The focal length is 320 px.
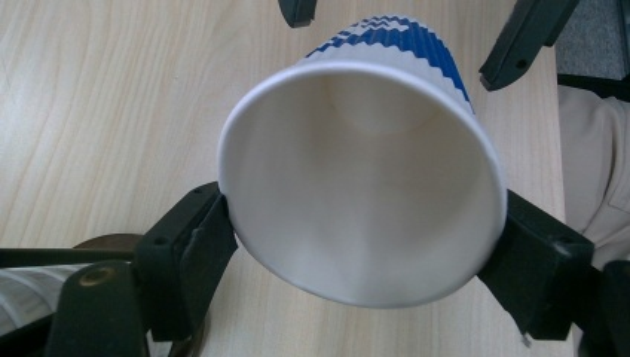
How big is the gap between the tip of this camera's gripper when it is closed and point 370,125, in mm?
53

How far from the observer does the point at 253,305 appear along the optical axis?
200mm

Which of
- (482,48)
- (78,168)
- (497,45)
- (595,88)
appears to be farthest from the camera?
(595,88)

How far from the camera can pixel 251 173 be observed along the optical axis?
9.1cm

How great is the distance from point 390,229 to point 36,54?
0.296 m

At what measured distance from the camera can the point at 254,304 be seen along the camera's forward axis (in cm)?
20.0

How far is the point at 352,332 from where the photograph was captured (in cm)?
19.6

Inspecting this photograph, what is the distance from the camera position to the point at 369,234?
4.09 inches

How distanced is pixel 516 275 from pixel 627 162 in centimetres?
32.0

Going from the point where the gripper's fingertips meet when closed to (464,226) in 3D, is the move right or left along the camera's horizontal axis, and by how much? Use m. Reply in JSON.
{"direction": "right", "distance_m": 0.029}

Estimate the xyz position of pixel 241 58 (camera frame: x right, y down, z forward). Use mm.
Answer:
(-54, -90, 241)

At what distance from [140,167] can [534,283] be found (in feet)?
0.751

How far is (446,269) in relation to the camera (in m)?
0.084

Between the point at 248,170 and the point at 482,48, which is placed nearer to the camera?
the point at 248,170

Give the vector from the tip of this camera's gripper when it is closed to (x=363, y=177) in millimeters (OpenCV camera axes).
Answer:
(9, -7, 14)

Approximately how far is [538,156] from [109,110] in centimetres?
30.7

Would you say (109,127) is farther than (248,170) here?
Yes

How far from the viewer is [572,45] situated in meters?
1.019

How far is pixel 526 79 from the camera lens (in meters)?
0.237

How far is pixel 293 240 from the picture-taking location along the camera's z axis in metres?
0.098

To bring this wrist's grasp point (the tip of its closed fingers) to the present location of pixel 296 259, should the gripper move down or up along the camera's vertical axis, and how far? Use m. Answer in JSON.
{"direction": "down", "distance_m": 0.018}

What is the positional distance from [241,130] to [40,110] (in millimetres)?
241

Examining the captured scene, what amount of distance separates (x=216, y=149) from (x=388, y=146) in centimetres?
13.0

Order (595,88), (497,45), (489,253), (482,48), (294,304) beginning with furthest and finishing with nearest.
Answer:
1. (595,88)
2. (482,48)
3. (294,304)
4. (497,45)
5. (489,253)

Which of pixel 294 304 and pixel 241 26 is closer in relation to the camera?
pixel 294 304

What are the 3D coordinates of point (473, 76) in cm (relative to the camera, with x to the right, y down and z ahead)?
(11.8, -7.5, 23.7)

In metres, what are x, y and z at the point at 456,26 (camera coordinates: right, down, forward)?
(0.111, -0.118, 0.249)
